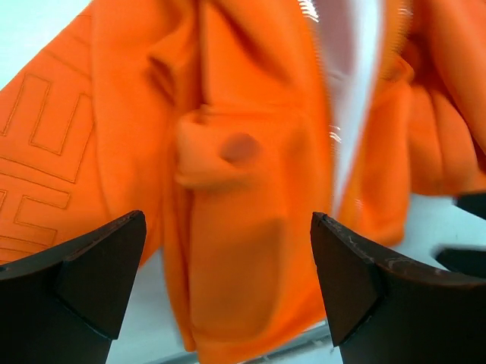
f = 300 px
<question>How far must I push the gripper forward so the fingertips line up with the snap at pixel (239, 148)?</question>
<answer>76 mm from the fingertips.</answer>
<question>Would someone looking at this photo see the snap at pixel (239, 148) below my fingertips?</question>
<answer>No.</answer>
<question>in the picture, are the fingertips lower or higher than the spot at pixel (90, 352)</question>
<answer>In the picture, the fingertips appear higher than the spot at pixel (90, 352).</answer>
